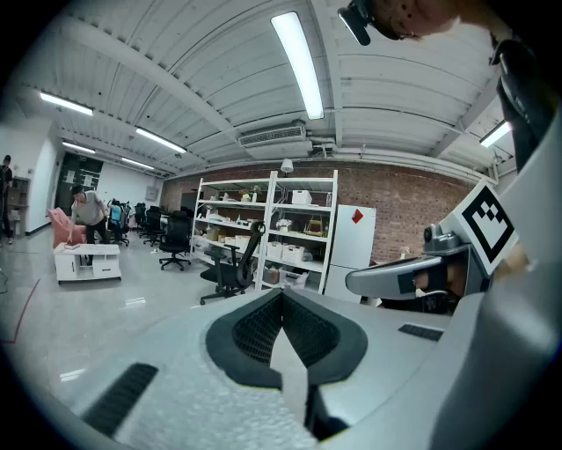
Is pixel [225, 111] nearer the camera than pixel [245, 255] is?

no

Is pixel [319, 129] nearer the camera than pixel [234, 185] is?

yes

distance camera pixel [335, 157]
Use a full sentence.

In this image, the depth of pixel [335, 157] is roughly 2.16 meters.

Estimate how far from the lens pixel [383, 230] is. Use a full sentence.

Along the camera's viewing axis, pixel [383, 230] is 2.02 meters out.

Estimate the real-world distance between pixel [319, 129] and pixel [225, 111]. Use a full sentence.

From pixel [319, 129] to pixel [225, 111] it is 1.71 meters.

How far is pixel [179, 129] from where the picture was taken? Use a full sentence.

From the lens, pixel [179, 129] is about 2.14 meters away.

Between pixel [245, 255] and pixel [234, 185], what's the distance? Use a full sentence.

Going straight from pixel [245, 255] to pixel [234, 185] covers 1.91 meters.

need distance pixel [335, 157] to pixel [179, 129]
Use a full sentence.

The segment joining pixel [335, 157] and pixel [179, 129] has a length of 3.38 meters.

